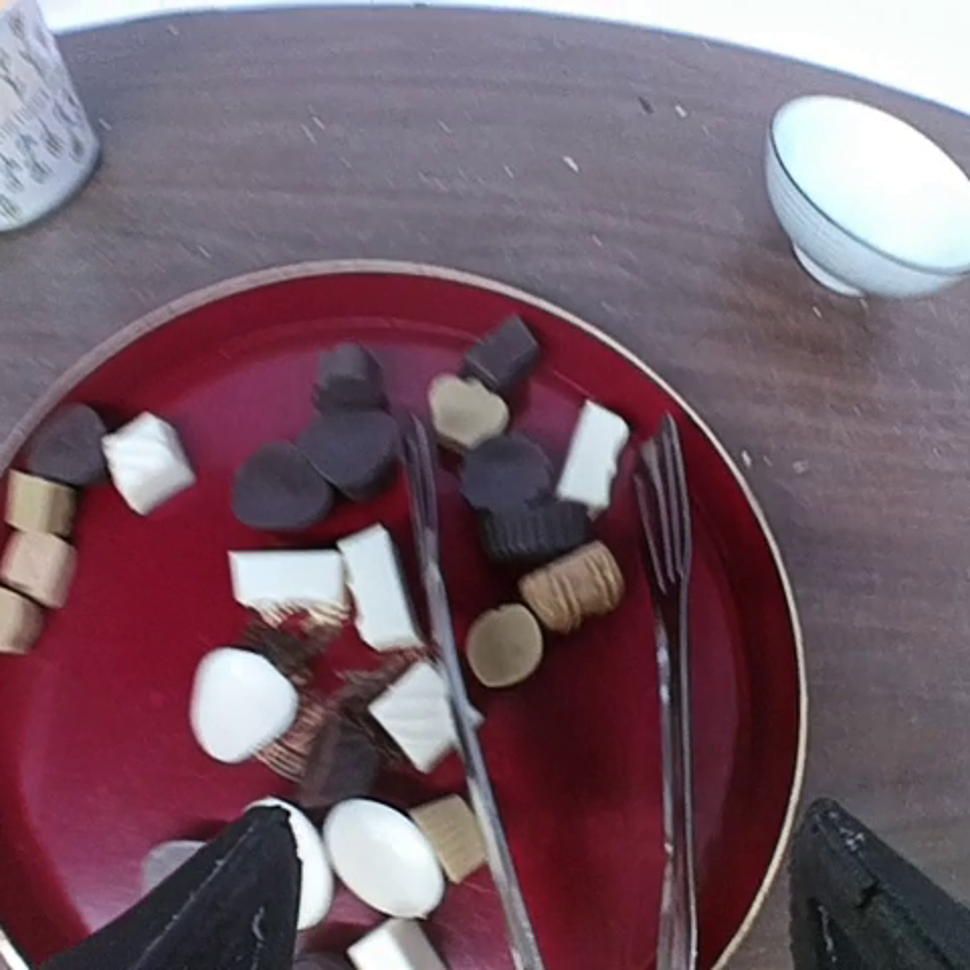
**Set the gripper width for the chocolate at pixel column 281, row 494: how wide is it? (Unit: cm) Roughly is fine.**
3

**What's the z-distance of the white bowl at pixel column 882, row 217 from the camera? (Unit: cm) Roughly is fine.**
30

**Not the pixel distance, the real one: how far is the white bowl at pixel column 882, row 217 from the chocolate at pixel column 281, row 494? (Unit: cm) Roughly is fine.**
30

